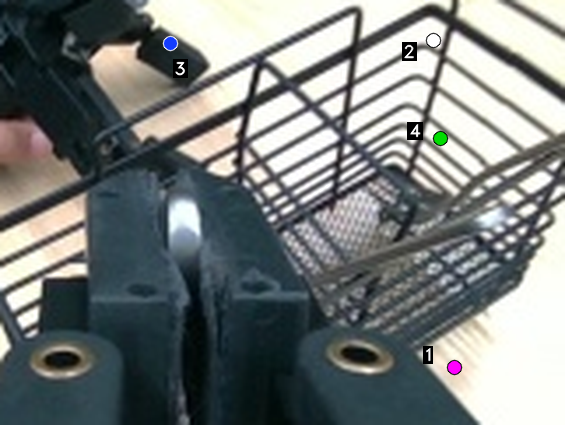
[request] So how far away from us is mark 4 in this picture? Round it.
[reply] About 44 cm.
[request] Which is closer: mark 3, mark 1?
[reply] Mark 1.
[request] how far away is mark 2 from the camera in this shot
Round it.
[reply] About 49 cm.
